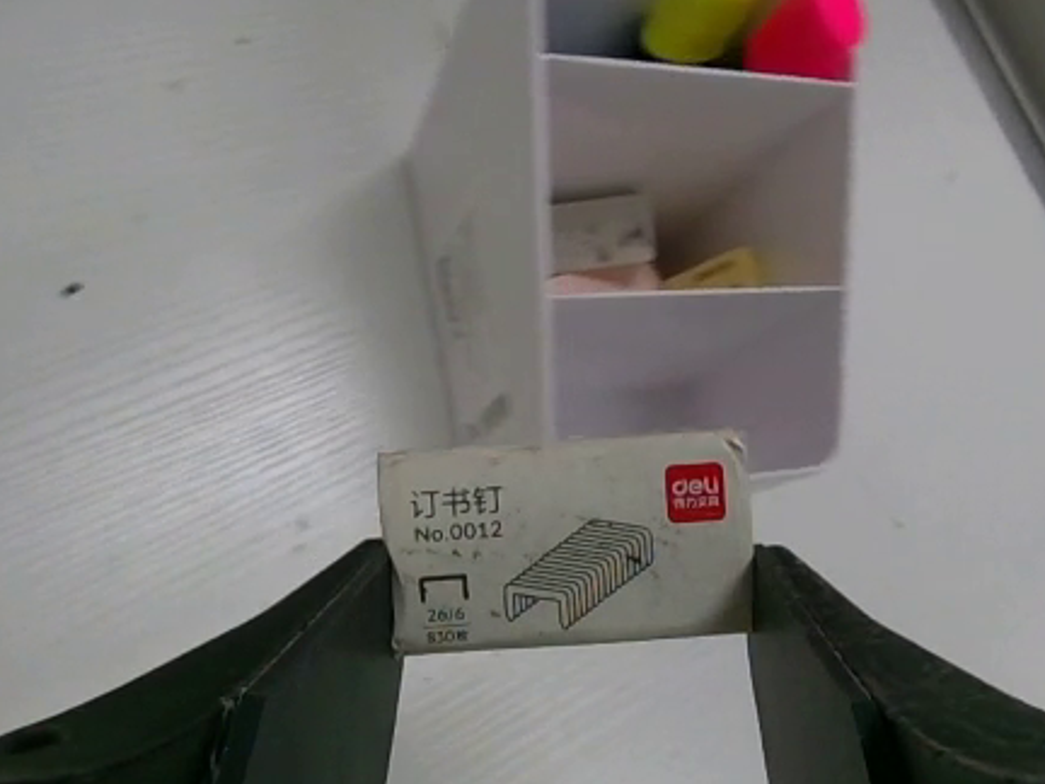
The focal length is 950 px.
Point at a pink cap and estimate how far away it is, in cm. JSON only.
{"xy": [809, 39], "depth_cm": 24.7}
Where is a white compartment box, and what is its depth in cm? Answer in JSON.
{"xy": [545, 112], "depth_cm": 23.3}
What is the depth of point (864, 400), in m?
0.383
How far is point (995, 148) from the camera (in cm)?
45.6
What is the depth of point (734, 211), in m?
0.309
